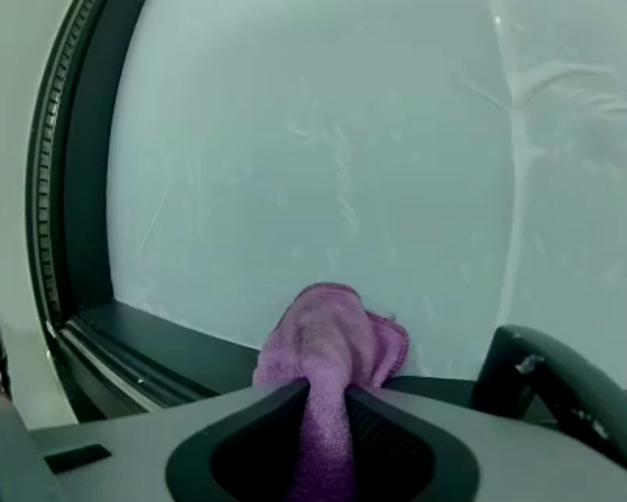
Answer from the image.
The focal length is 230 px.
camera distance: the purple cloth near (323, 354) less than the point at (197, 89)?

yes

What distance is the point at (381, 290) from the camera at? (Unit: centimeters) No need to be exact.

It's 14 cm away.

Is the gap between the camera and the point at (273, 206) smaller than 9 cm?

no

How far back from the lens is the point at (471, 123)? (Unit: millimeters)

Somewhere near 106 mm.

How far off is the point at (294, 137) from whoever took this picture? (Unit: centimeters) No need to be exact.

I'd say 15 cm.

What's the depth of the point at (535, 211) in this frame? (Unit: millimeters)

It's 97 mm away.

